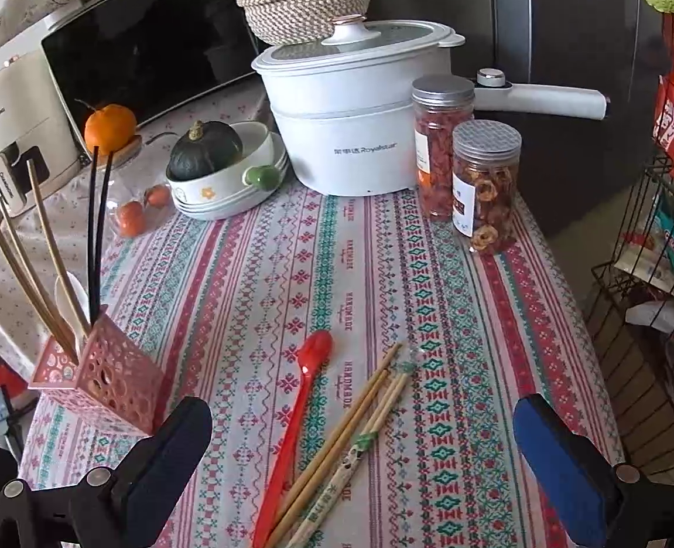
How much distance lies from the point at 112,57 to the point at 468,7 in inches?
21.92

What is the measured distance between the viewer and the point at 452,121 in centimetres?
28.4

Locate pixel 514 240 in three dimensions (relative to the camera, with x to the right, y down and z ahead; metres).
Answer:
(0.178, -0.036, 0.332)

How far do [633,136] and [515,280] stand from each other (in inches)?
30.50

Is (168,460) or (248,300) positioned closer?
(168,460)

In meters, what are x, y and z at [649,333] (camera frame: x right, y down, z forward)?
(0.373, 0.065, 0.308)

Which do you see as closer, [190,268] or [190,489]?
[190,489]

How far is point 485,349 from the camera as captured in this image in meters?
0.260

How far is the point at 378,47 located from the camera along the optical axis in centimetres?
28.5

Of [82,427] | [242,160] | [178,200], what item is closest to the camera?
[82,427]

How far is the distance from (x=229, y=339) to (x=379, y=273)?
0.153 meters

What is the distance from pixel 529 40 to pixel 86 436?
707 millimetres

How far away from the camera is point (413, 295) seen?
312 millimetres

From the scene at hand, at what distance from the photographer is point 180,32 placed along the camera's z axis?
0.447 metres

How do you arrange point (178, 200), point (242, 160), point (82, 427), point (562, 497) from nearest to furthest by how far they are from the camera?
point (562, 497) < point (82, 427) < point (242, 160) < point (178, 200)

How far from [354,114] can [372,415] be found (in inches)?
10.58

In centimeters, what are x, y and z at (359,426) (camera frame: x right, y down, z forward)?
(1.5, 10.8, 23.9)

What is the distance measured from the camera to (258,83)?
1.949 ft

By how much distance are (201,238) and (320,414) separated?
0.930 feet

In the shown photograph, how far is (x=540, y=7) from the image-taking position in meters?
0.329

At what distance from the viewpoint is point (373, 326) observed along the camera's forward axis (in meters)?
0.300

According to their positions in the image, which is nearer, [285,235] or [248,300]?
[248,300]

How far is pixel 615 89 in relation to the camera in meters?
0.503
